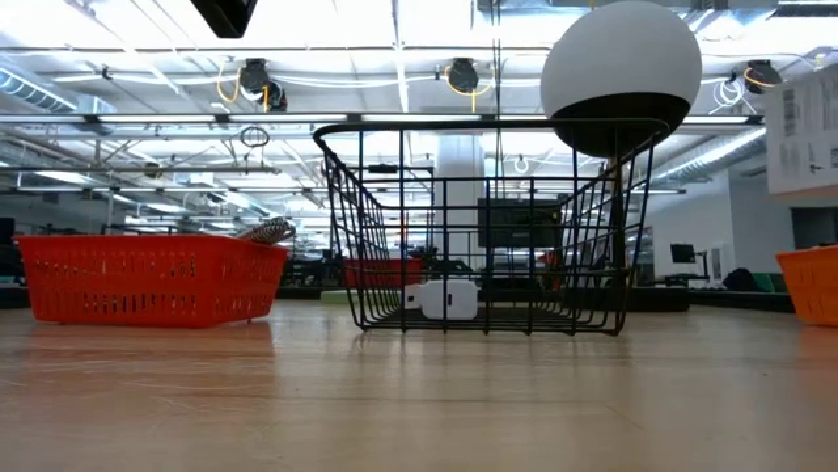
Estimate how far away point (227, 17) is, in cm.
24.6
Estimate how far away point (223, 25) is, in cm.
25.3
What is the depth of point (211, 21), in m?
0.251
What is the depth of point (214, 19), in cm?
24.9
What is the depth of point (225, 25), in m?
0.252
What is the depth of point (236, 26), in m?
0.252
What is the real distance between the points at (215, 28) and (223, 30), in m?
0.004
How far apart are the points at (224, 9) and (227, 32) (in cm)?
1.9
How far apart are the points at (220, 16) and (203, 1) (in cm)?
1.1
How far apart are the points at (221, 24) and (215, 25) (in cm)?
0.5
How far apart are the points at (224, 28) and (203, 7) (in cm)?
1.6
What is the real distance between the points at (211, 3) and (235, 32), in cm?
2.1
